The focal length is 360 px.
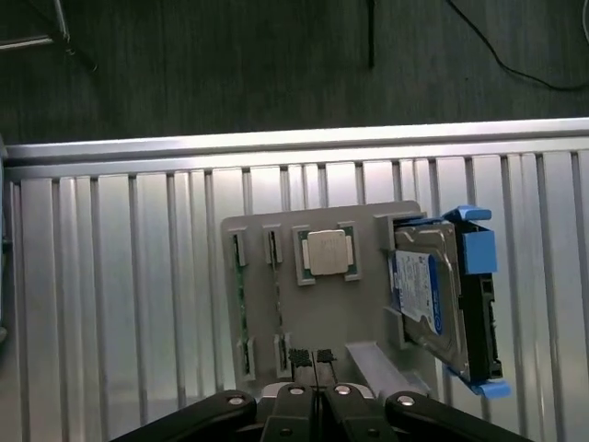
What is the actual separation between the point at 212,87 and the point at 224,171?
0.959 m

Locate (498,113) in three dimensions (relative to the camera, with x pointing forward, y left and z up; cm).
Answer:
(127.6, -72.7, 39.6)

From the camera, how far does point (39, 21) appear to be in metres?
0.985

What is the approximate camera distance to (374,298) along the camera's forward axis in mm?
374

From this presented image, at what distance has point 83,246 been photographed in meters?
0.374

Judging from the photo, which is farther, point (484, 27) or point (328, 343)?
point (484, 27)

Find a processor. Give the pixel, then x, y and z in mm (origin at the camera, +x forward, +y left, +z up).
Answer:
[329, 251], at (360, -35, -26)

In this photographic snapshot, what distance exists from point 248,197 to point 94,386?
25.2 centimetres

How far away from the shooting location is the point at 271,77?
1238mm

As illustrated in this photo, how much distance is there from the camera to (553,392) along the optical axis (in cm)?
38.6

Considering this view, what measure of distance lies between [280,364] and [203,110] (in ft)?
3.458

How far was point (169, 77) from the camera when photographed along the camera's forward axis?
1221 mm

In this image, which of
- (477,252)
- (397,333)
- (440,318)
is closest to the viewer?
(477,252)

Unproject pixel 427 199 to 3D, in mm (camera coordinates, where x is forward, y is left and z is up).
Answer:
(387, -143, 28)

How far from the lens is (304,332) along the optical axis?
0.369 metres

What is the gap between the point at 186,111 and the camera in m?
1.215

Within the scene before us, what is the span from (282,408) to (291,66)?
129.4cm
